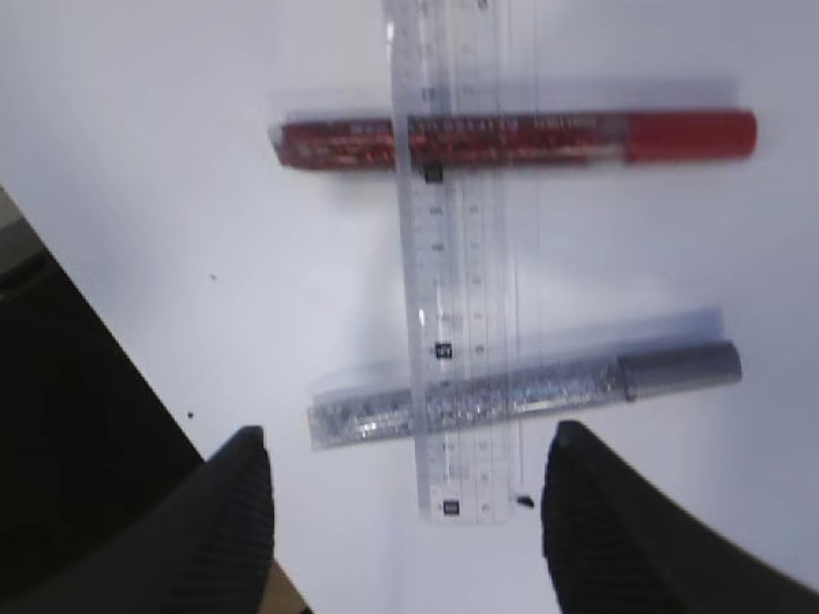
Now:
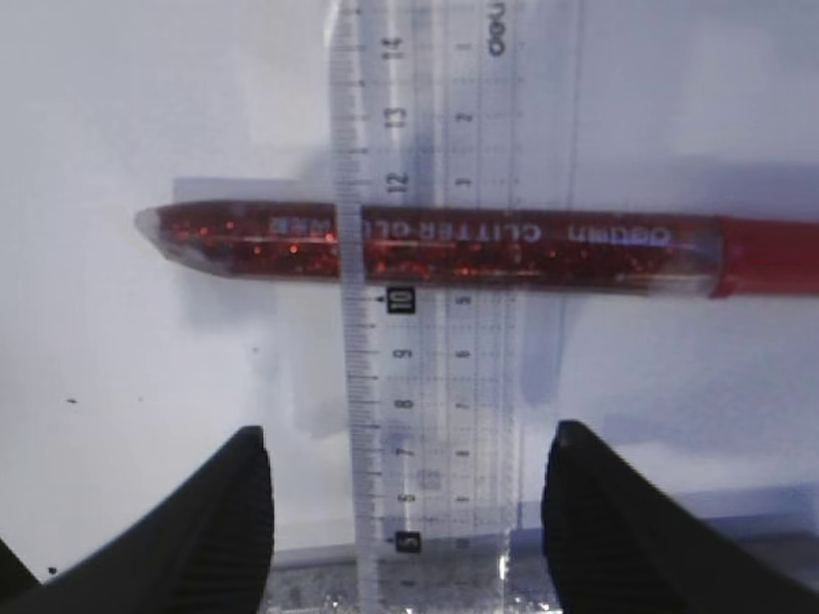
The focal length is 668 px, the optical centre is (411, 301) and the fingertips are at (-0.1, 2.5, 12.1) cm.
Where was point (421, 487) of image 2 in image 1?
[450, 312]
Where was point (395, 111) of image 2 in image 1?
[424, 46]
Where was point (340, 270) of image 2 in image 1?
[395, 158]
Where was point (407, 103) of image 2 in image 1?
[432, 41]
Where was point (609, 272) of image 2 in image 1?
[561, 147]
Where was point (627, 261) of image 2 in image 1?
[571, 140]
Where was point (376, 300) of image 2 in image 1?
[418, 179]
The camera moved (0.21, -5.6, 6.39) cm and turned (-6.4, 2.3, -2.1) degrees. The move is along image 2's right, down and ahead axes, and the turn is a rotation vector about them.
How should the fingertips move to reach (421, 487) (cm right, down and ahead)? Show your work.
Same point in image 1: (450, 312)
Lens distortion: small
With the camera's turn undone = (450, 312) rotated by (6.4, -2.3, 2.1) degrees = (424, 238)
Shift in y = 238 − 487 = -249 px
Pixels from centre = 238 − 301 = -63 px
Depth = (focal length × move down − pixels from centre × move ahead) / shift = (668 × (-5.6) − (-63) × 6.39) / (-249) = (-3740.8 − (-402.57)) / (-249) = -3338.23 / (-249) = 13.4 cm
Right of the camera = (x − centre x) × depth / focal length = (421 − 411) × 13.4 / 668 = 0.2 cm
Down from the camera = (y − centre y) × depth / focal length = (487 − 301) × 13.4 / 668 = 3.7 cm
From the fingertips = (right, down, depth) − fingertips = (0.2, 3.7, 13.4) − (-0.1, 2.5, 12.1) = (0.3, 1.2, 1.3) cm
Between the fingers? maybe
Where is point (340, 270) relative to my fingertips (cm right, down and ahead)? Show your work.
Same point in image 1: (395, 158)
Lens distortion: small
With the camera's turn undone = (395, 158) rotated by (6.4, -2.3, 2.1) degrees = (374, 76)
Shift in y = 76 − 270 = -194 px
Pixels from centre = 76 − 301 = -225 px
Depth = (focal length × move down − pixels from centre × move ahead) / shift = (668 × (-5.6) − (-225) × 6.39) / (-194) = (-3740.8 − (-1437.75)) / (-194) = -2303.05 / (-194) = 11.9 cm
Right of the camera = (x − centre x) × depth / focal length = (340 − 411) × 11.9 / 668 = -1.3 cm
Down from the camera = (y − centre y) × depth / focal length = (270 − 301) × 11.9 / 668 = -0.6 cm
From the fingertips = (right, down, depth) − fingertips = (-1.3, -0.6, 11.9) − (-0.1, 2.5, 12.1) = (-1.2, -3.1, -0.2) cm
Between the fingers? no
